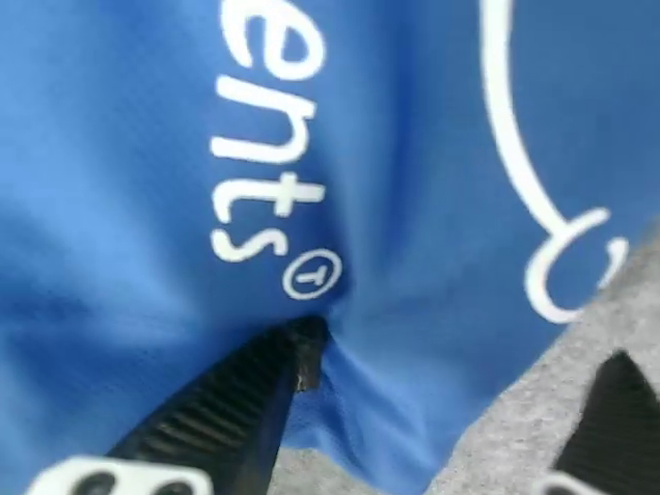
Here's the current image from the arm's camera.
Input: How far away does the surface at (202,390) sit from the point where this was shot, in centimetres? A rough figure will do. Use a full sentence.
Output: The range from the camera to the surface at (202,390) is 10 cm.
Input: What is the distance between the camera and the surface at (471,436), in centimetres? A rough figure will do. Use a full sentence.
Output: The estimated depth of the surface at (471,436) from the camera is 15 cm.
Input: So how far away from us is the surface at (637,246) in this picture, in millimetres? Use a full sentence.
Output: Seen from the camera, the surface at (637,246) lies at a depth of 110 mm.
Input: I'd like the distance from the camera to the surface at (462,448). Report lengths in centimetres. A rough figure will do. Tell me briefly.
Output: The surface at (462,448) sits 15 cm from the camera.
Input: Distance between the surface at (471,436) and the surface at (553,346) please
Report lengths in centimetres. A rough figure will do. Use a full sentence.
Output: The actual distance between the surface at (471,436) and the surface at (553,346) is close to 4 cm.
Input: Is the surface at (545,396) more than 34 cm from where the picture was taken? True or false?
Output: false
